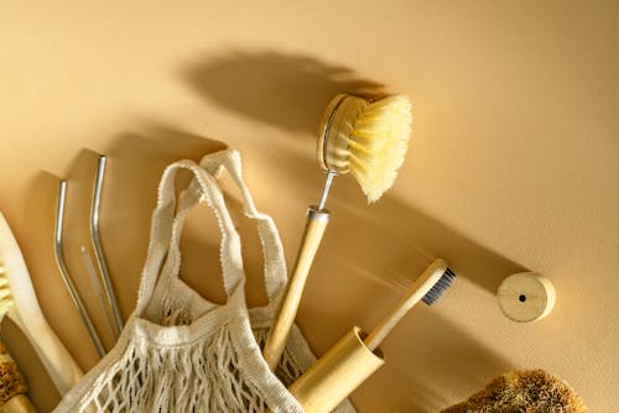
The depth of the brush bristle at pixel (x=380, y=144) is 64.7 cm.
The depth of the spot at (x=9, y=151) is 76.6 cm.
The depth of the spot at (x=12, y=256) is 76.7 cm.
The depth of the spot at (x=199, y=74) is 71.4 cm.
The depth of the spot at (x=446, y=233) is 68.2 cm.
The straight-line distance between the brush bristle at pixel (x=380, y=144) and the spot at (x=12, y=256) is 29.7 cm.
The straight-line distance between the spot at (x=9, y=151) and the spot at (x=446, y=233) is 32.5 cm.
